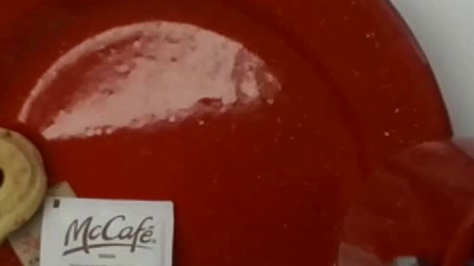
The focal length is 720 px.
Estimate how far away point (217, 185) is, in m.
0.325
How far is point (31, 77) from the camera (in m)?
0.324
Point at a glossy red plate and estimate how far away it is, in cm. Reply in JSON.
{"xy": [150, 28], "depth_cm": 31.2}
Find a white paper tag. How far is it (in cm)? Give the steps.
Location: (106, 243)
Edges: (41, 241), (171, 246)
Span in pixels = sqrt((171 - 41)**2 + (246 - 241)**2) = 130 px
True span ~ 6.3 cm
Distance = focal length * true span / span in pixels = 720 * 6.3 / 130 = 34.9 cm
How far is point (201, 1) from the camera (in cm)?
30.3
